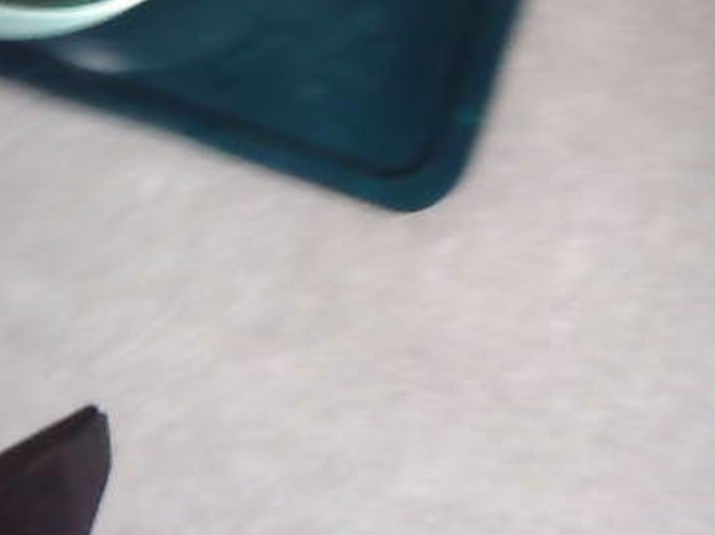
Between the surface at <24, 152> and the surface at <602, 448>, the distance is 0.22 meters.
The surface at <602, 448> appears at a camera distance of 0.31 meters.
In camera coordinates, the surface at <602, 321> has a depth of 0.31 meters.
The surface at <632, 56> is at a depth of 0.30 meters.
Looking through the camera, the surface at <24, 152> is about 0.30 meters away.
